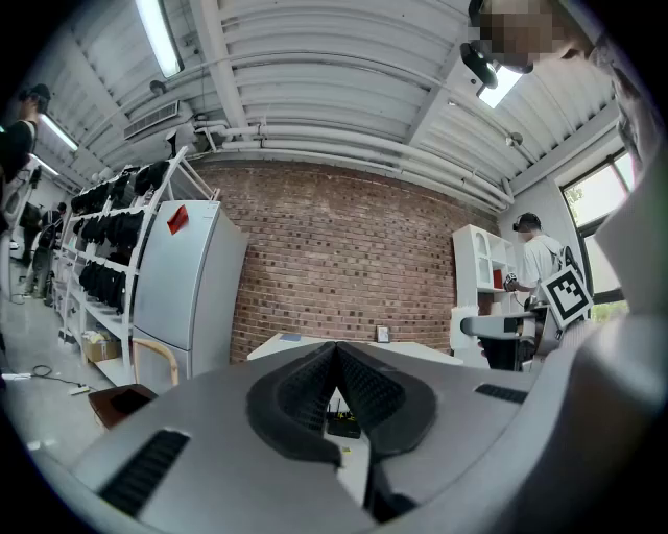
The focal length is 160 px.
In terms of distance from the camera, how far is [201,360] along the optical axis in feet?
2.316

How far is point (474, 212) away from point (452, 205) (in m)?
0.469

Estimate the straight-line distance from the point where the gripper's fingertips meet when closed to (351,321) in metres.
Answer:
1.267

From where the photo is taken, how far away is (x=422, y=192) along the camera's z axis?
1701 mm

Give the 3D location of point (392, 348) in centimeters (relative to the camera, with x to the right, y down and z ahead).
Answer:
(44.8, 62.2, 108.0)

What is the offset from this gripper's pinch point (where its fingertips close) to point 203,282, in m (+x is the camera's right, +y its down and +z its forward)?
(-0.742, 0.031, 0.627)

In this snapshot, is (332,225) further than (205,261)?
Yes

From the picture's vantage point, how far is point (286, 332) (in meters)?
1.225

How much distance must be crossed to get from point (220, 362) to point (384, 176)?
7.938 feet

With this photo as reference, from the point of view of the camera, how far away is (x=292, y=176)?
1545mm

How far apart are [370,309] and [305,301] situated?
0.563 metres

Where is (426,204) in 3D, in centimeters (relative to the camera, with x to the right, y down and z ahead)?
(110.6, -74.7, 166.3)

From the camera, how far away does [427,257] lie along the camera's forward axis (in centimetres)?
151.1

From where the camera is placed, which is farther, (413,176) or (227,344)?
(413,176)

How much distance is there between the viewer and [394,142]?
1.243 meters

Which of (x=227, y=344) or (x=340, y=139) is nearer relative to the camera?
(x=227, y=344)

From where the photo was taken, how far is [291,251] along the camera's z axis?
137.1 cm

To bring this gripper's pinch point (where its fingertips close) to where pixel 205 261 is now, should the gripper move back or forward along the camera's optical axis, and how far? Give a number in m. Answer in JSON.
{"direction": "forward", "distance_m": 0.630}

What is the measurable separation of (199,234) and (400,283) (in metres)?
1.574

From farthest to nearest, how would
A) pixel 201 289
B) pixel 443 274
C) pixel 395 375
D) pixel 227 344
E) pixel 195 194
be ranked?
pixel 443 274 > pixel 195 194 > pixel 227 344 > pixel 201 289 > pixel 395 375

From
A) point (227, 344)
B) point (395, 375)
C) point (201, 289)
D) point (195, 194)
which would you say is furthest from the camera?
point (195, 194)

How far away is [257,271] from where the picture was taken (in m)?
1.301

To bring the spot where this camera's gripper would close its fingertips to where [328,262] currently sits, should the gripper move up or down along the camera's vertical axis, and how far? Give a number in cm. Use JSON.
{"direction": "up", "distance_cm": 9.7}

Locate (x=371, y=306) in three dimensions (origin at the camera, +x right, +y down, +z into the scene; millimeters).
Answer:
(326, 343, 1345)

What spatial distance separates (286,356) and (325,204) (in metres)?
1.571

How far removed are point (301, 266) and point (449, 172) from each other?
79.36 inches

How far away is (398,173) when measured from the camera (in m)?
1.637
